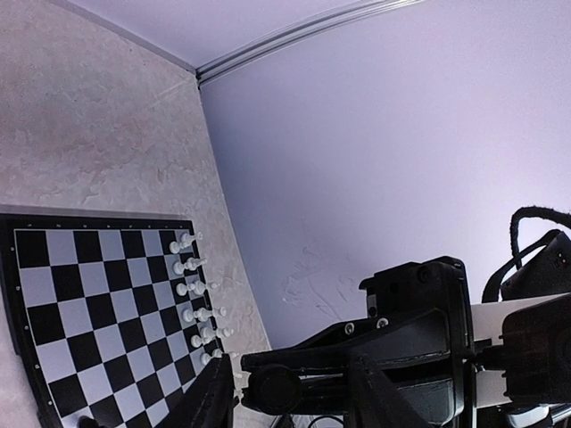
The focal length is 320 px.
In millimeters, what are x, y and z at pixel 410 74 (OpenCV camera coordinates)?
(245, -276, 547)

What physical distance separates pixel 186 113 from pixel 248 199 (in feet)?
0.734

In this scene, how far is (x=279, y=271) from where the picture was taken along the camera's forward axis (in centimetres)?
65.4

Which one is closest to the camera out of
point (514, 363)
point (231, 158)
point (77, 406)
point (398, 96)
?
point (514, 363)

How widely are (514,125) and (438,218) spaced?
25.0cm

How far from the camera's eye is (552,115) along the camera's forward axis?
458mm

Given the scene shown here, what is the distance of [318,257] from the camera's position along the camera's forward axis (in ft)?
2.057

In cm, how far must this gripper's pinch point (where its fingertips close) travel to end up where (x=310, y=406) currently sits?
1.8

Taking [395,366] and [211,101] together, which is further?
[211,101]

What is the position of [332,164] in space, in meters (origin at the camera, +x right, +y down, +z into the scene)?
(0.089, -0.098, 0.607)

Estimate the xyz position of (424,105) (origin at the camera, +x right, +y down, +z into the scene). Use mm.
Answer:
(265, -210, 544)

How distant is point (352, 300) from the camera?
2.006 feet

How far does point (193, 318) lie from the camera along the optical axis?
1.226 ft

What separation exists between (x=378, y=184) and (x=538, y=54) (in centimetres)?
47.0

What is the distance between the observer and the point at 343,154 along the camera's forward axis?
59.9 centimetres

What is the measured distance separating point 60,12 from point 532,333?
20.38 inches

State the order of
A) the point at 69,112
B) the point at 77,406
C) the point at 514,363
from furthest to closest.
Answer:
1. the point at 69,112
2. the point at 77,406
3. the point at 514,363

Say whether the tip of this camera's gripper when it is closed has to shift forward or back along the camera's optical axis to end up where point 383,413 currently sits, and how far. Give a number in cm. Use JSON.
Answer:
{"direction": "back", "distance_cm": 3.3}

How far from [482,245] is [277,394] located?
0.579 m

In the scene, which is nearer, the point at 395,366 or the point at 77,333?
the point at 395,366

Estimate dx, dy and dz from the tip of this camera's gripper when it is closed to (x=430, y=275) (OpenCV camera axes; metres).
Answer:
(0.068, -0.022, 0.044)

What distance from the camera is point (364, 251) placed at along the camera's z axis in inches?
23.57

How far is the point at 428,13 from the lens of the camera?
0.521 metres

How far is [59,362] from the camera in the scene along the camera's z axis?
192mm

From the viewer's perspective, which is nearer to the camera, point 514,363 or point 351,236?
point 514,363

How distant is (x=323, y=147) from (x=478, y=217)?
33.5 cm

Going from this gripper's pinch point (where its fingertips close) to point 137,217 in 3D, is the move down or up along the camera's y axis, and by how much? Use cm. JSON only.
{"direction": "up", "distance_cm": 4.8}
